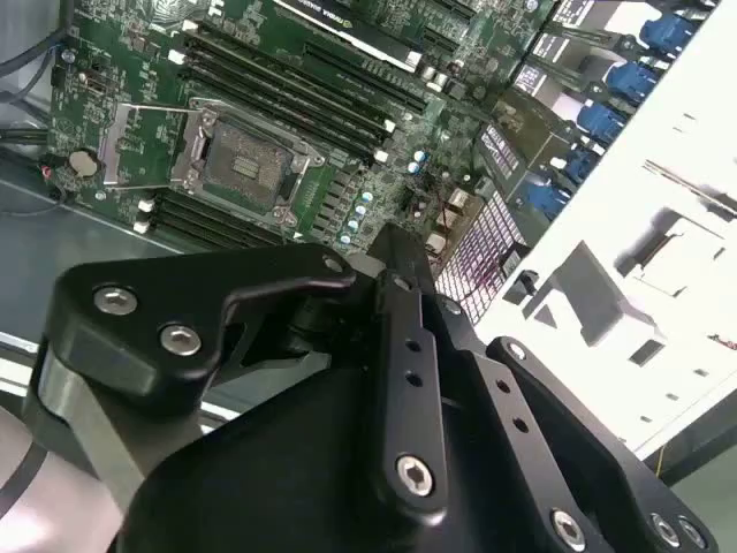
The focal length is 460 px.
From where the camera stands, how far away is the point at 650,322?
26.3cm

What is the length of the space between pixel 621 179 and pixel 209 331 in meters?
0.178

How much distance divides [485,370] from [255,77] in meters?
0.284

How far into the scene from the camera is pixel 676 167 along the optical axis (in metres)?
0.345

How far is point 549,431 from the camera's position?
10.0cm

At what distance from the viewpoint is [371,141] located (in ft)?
1.069

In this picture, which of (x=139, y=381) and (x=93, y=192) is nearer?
(x=139, y=381)

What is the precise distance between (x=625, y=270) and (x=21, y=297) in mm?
448

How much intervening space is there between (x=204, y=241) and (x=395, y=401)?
0.339m

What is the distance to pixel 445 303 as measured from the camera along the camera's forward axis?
12.6 centimetres

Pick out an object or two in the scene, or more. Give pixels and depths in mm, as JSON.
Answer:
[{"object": "socket", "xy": [242, 154], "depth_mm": 338}]

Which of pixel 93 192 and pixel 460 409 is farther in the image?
pixel 93 192

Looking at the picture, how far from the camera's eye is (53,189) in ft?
1.176

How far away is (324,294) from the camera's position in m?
0.108

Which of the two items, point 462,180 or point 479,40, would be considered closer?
point 479,40

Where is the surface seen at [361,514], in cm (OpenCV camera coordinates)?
(-0.1, 3.2, 6.1)

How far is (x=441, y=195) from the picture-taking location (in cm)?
34.6

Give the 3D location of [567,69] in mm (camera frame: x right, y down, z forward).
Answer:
(109, -111, 245)
